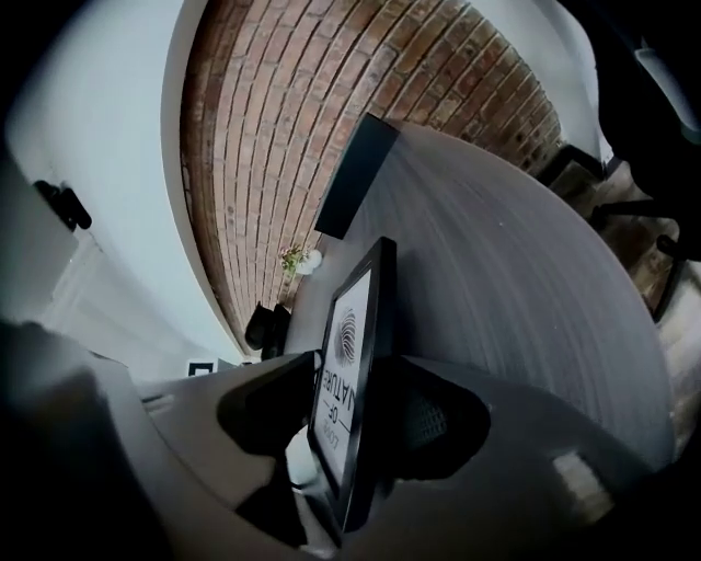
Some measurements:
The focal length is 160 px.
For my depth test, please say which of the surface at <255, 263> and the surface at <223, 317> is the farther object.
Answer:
The surface at <223, 317> is further away.
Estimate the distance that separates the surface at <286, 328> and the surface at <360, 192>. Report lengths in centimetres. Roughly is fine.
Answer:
The distance is about 107 centimeters.
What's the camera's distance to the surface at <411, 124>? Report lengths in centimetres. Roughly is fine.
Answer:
20 centimeters.
